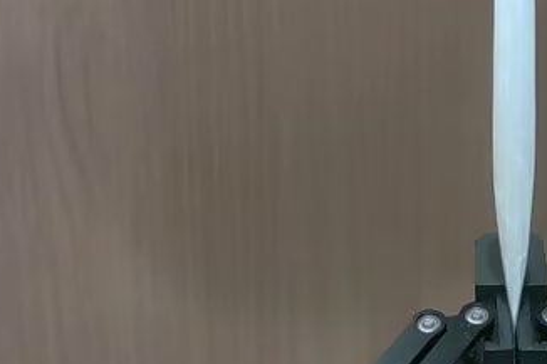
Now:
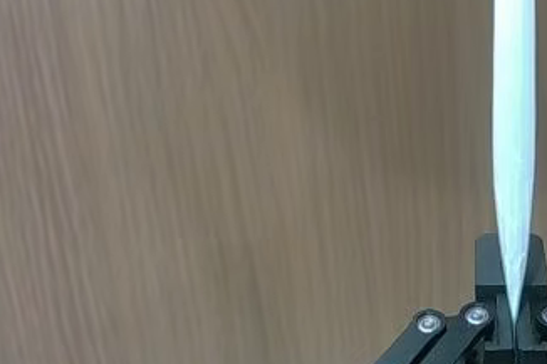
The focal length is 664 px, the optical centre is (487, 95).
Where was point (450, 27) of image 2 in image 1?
[278, 173]
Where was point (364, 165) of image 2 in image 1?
[191, 303]
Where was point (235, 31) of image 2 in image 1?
[75, 190]
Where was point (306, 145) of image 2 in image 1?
[136, 289]
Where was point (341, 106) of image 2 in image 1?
[172, 251]
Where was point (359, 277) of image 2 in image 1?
out of view
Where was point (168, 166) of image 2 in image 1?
out of view
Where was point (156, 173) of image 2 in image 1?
out of view
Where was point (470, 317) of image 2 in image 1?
on the gripper
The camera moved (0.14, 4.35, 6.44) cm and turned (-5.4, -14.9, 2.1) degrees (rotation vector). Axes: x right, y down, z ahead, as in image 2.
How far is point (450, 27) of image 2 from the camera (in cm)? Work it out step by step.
Same point in image 1: (278, 173)
Lens distortion: small
With the camera's turn undone = (278, 173) rotated by (5.4, 14.9, -2.1) degrees = (460, 112)
Disparity in y = 112 - 27 = 85 px
Pixels from centre = 112 - 95 = 17 px
Depth = (focal length · move down - pixels from centre · move ahead) / disparity = (664 · 4.35 - 17 · 6.44) / 85 = (2888.4 - 109.48) / 85 = 2778.92 / 85 = 32.7 cm
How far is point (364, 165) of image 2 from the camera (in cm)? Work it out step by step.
Same point in image 1: (191, 303)
Lens distortion: small
With the camera's turn undone = (191, 303) rotated by (5.4, 14.9, -2.1) degrees = (391, 230)
Disparity in y = 230 - 165 = 65 px
Pixels from centre = 230 - 95 = 135 px
Depth = (focal length · move down - pixels from centre · move ahead) / disparity = (664 · 4.35 - 135 · 6.44) / 65 = (2888.4 - 869.4) / 65 = 2019 / 65 = 31.1 cm
